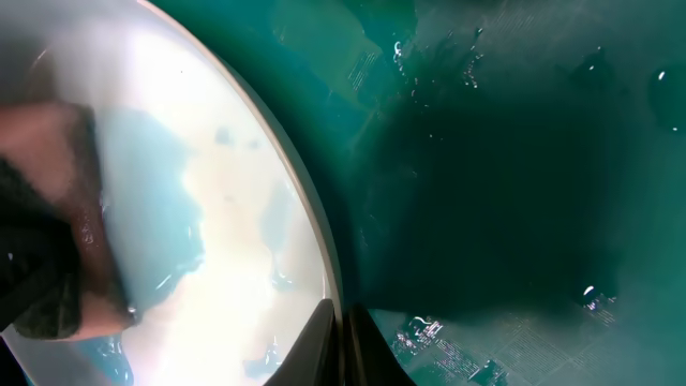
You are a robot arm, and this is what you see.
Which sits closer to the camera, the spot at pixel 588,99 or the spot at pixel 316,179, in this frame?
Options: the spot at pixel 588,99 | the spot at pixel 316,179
the spot at pixel 588,99
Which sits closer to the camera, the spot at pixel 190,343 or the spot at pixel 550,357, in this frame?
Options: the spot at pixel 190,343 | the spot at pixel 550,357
the spot at pixel 550,357
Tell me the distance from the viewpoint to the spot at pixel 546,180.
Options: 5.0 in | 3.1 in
3.1 in
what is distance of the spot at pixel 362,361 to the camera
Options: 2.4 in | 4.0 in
2.4 in
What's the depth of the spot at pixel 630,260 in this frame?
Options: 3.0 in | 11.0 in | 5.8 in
3.0 in
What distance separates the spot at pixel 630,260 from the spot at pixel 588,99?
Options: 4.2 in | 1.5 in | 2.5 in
1.5 in
